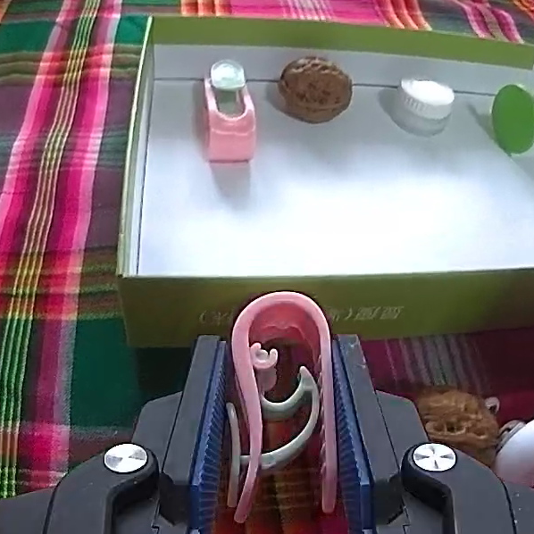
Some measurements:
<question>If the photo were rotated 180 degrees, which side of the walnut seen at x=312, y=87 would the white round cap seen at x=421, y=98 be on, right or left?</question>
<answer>left</answer>
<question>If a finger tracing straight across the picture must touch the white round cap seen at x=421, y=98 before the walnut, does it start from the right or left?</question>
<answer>right</answer>
